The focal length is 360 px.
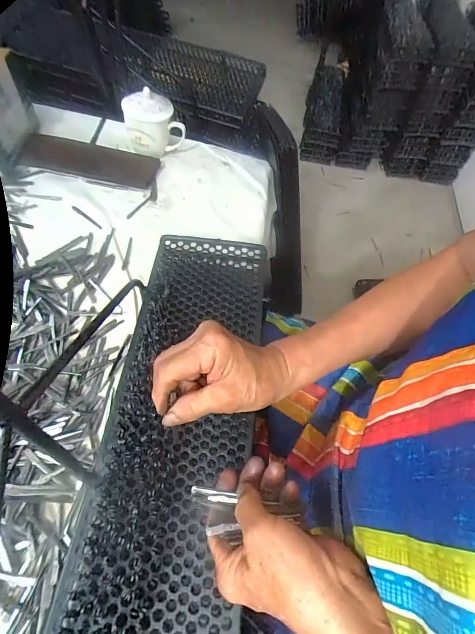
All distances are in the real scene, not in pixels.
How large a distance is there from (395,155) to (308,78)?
0.929 m

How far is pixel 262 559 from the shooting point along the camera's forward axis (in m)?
0.229

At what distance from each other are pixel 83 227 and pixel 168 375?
1.306 ft

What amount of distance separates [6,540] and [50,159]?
576mm

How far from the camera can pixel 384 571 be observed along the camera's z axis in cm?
20.6

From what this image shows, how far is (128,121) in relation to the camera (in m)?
0.638

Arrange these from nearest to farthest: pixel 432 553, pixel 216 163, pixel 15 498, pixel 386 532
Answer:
pixel 432 553
pixel 386 532
pixel 15 498
pixel 216 163

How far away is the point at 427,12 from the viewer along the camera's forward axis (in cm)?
144.2

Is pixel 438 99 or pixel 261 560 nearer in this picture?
pixel 261 560

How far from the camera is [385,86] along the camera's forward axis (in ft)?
4.819

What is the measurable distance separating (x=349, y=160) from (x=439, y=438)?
1.794 metres

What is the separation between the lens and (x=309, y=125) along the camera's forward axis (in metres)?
1.628

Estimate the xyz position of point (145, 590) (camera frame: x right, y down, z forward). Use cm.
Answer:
(-7.3, 21.5, 28.5)

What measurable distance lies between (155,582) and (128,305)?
1.049ft

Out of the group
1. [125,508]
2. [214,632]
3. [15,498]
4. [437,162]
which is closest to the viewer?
[214,632]

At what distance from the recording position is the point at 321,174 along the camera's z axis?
1.665m

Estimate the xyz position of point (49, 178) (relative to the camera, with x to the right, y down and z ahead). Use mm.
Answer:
(-323, -238, 620)

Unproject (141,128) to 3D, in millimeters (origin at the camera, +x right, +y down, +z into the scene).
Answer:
(-166, -324, 623)

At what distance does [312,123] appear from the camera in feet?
5.334

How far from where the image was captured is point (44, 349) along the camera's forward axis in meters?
0.447

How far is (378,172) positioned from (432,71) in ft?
1.447

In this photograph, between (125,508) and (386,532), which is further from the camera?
(125,508)
